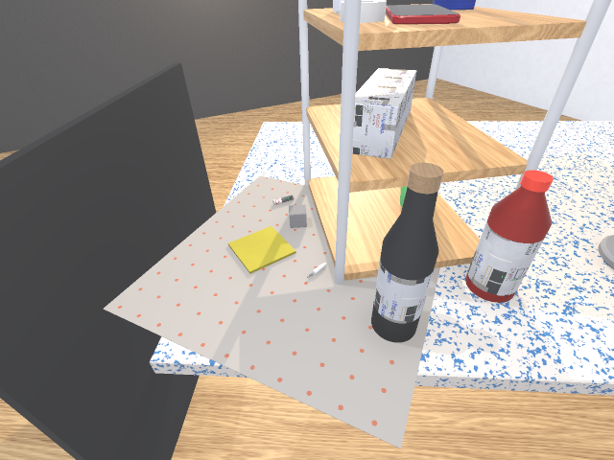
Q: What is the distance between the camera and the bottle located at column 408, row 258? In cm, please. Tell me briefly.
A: About 34.2 cm from the camera.
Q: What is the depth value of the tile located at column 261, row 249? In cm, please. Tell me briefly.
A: The depth is 57.1 cm.
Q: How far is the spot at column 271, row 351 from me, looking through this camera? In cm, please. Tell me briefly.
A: The spot at column 271, row 351 sits about 42.1 cm away.
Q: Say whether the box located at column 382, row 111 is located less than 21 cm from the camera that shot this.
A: nope
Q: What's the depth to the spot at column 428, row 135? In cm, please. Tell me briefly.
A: Roughly 51.9 cm.
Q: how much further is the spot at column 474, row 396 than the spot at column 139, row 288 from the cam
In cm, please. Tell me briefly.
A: Depth difference is 59.8 cm.
